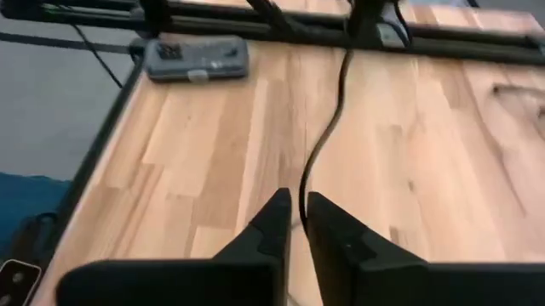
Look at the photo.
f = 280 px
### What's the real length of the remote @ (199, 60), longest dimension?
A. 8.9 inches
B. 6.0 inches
B

